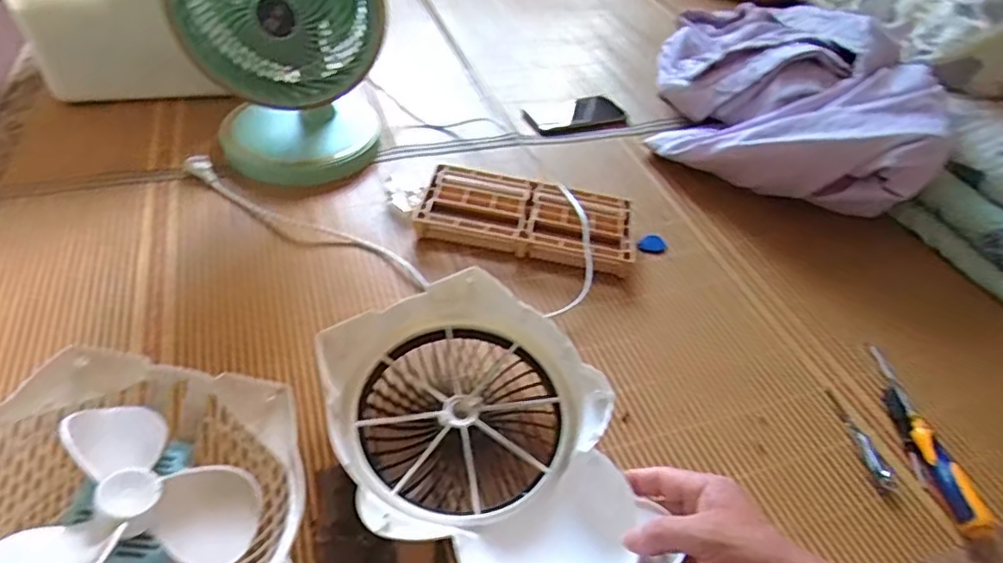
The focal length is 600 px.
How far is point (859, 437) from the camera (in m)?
0.587
